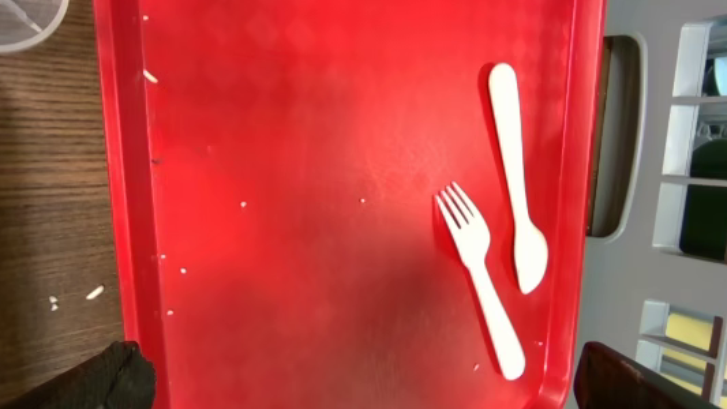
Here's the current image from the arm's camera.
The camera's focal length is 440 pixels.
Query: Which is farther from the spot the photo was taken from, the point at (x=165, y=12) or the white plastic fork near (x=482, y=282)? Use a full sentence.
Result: Of the point at (x=165, y=12) and the white plastic fork near (x=482, y=282), the more distant from the viewpoint is the white plastic fork near (x=482, y=282).
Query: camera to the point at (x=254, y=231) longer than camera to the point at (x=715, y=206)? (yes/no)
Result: No
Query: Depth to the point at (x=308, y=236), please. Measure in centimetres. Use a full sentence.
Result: The point at (x=308, y=236) has a depth from the camera of 21.1 cm.
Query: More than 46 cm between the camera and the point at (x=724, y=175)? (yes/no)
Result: No
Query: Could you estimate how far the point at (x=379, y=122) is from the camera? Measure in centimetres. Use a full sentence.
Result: Looking through the camera, the point at (x=379, y=122) is about 22.4 cm away.
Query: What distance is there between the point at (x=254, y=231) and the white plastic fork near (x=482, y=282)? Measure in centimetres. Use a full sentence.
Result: As the crow flies, the point at (x=254, y=231) to the white plastic fork near (x=482, y=282) is 15.4 cm.
